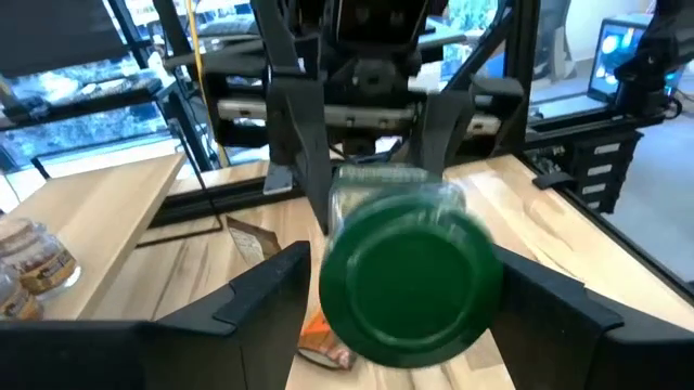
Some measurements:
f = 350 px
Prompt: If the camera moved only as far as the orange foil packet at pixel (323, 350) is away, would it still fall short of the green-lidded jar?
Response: No.

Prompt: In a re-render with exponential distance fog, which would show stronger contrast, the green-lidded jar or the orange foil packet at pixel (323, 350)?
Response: The green-lidded jar.

